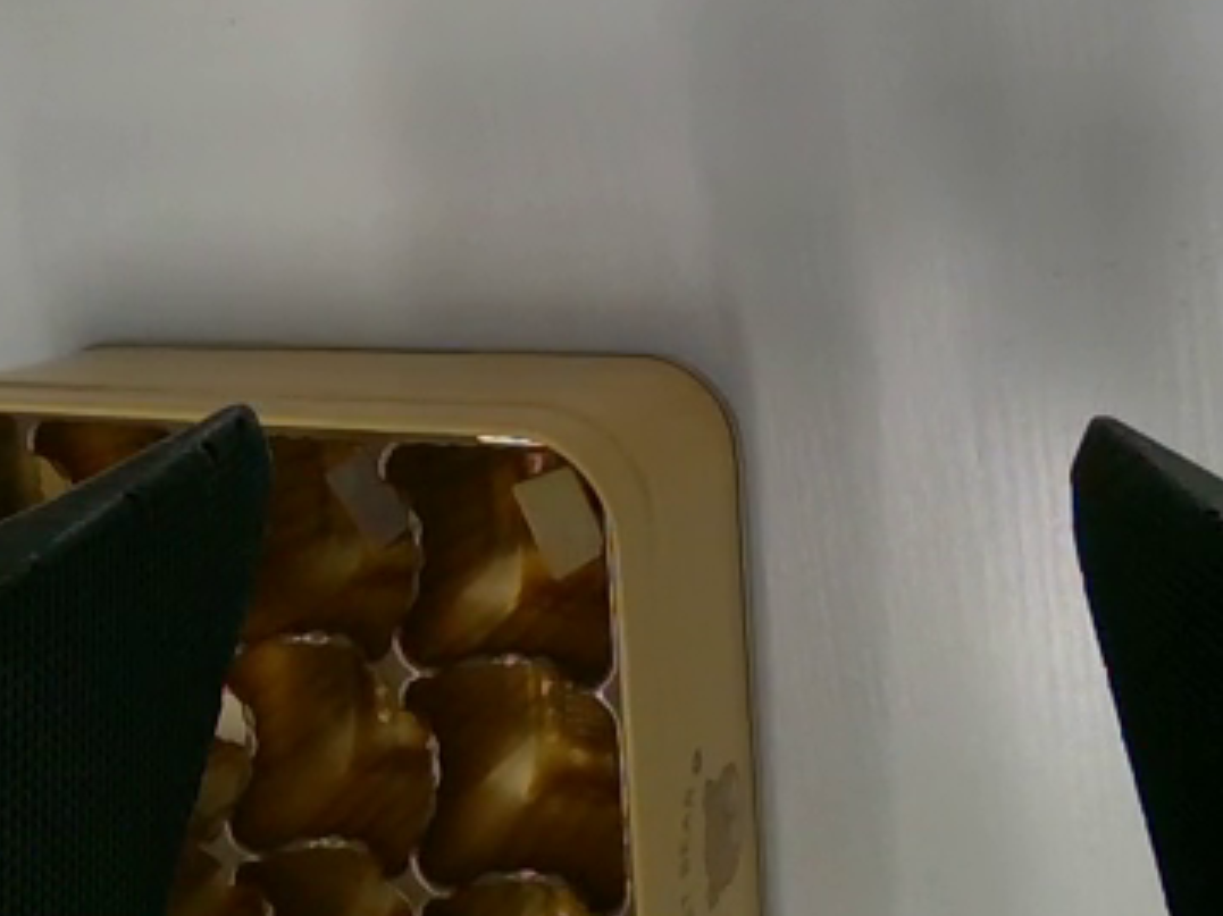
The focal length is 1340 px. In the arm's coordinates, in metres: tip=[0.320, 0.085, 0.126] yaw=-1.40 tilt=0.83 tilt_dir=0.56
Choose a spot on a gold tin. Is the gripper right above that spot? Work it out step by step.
Gold tin: pixel (468, 880)
Spot straight below the gripper: (901, 314)
Offset right in the picture ≈ -0.068 m
Offset up in the picture ≈ -0.105 m
Picture right, in the arm's axes = (cos(yaw), sin(yaw)) = (cos(-1.40), sin(-1.40)) = (0.170, -0.985)
Picture up, in the arm's axes = (-sin(yaw), cos(yaw)) = (0.985, 0.170)
Move = offset right × picture right + offset up × picture up = -0.068 × (0.170, -0.985) + (-0.105) × (0.985, 0.170) = (-0.115, 0.049) m
New position = tip + move = (0.320, 0.085) + (-0.115, 0.049) = (0.205, 0.134) m
Distance to move = √((-0.115)² + 0.049²) = 0.125 m
Lined up (within 0.02 m)? 0.125 ≥ 0.02, so no
